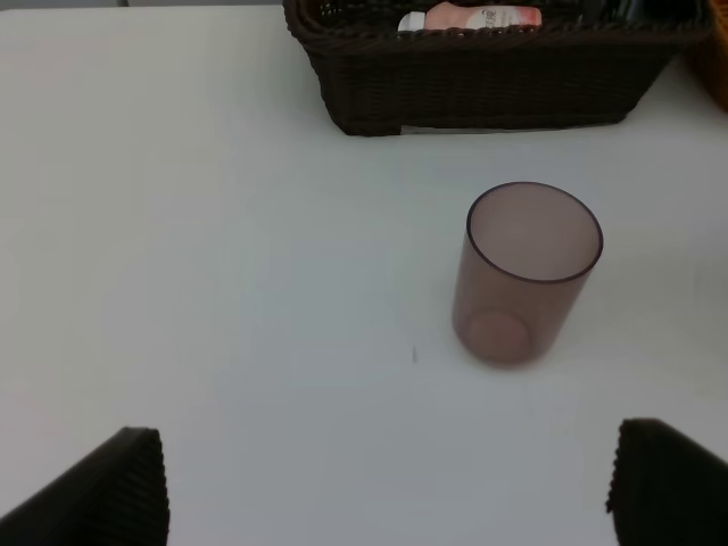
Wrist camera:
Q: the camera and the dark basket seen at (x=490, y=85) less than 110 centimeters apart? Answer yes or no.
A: yes
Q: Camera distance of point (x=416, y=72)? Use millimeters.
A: roughly 476 millimeters
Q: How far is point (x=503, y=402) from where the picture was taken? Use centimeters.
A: roughly 39.7 centimeters
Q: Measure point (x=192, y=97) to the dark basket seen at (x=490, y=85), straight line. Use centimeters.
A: roughly 23.3 centimeters
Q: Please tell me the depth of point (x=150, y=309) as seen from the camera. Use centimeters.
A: roughly 42.5 centimeters
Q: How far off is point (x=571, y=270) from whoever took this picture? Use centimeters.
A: roughly 36.3 centimeters
